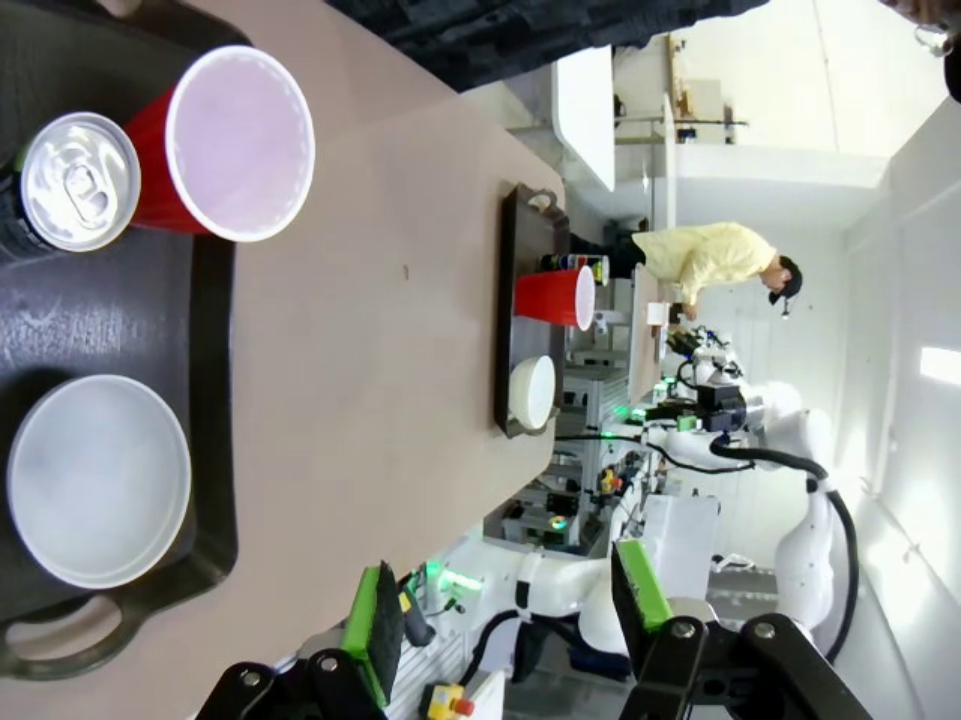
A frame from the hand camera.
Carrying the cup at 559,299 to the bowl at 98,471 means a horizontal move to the left in the frame.
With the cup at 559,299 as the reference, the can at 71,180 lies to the left in the picture.
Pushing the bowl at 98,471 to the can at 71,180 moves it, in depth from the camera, closer
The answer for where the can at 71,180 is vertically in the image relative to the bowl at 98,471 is up.
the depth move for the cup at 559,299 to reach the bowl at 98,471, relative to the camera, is closer
